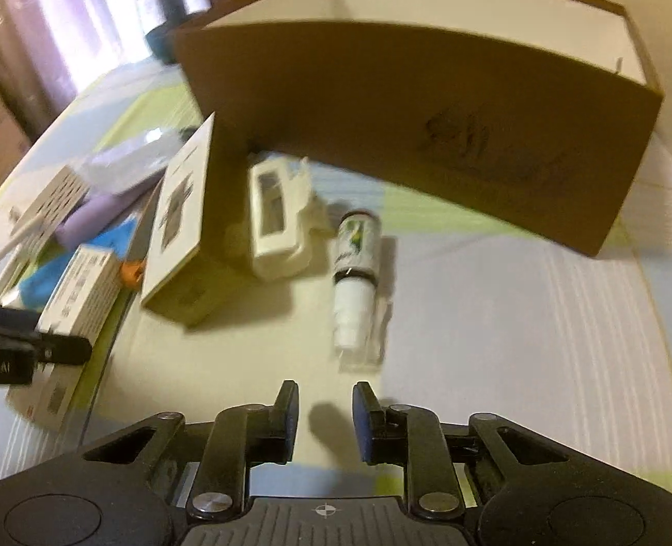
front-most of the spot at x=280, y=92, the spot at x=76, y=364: The spot at x=76, y=364.
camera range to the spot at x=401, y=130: 0.222 m.
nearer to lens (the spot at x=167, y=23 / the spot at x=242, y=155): The spot at x=242, y=155.
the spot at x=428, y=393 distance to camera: 0.173 m.
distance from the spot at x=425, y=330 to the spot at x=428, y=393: 0.035 m.
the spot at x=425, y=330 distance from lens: 0.194 m.
